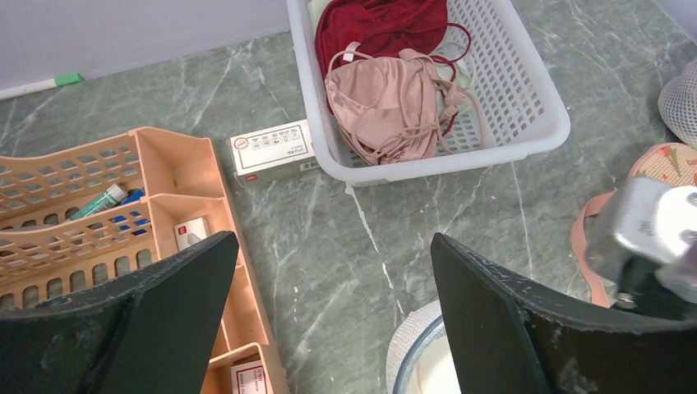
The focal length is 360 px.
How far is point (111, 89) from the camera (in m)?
0.49
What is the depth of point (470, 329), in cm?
10.2
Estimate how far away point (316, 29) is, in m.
0.48
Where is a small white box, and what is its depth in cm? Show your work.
Position in the image: (195, 226)
Opposite edges: (175, 238), (208, 228)
Apparent span = √((208 - 175)² + (238 - 228)²) = 34 px
True span ≈ 3.4 cm
Distance = focal length · true span / apparent span = 360 · 3.4 / 34 = 36.0 cm
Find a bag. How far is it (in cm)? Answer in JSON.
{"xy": [666, 163], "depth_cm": 40.0}
